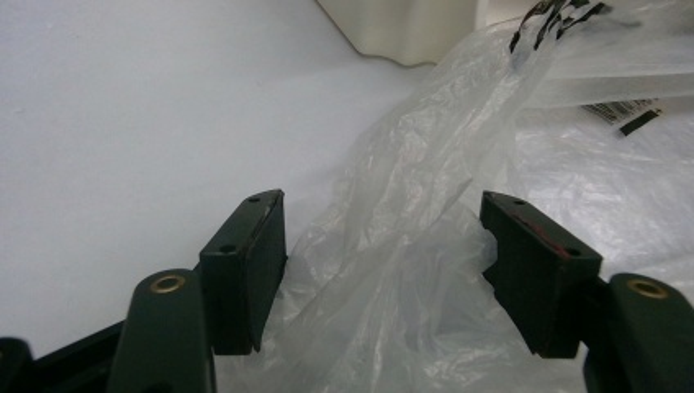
How far from the camera would you say the surface at <153, 269> is (millimeters)? Answer: Around 105mm.
which one closer to camera, the surface at <40, 107> or the surface at <283, 320>? Answer: The surface at <283, 320>.
Estimate the distance that separates the surface at <336, 367> and the surface at <82, 120>. I need it in millimeters. Answer: Around 131mm.
In the actual world, the surface at <117, 295> is how far from the surface at <128, 76> (millimeters)? Answer: Around 97mm.
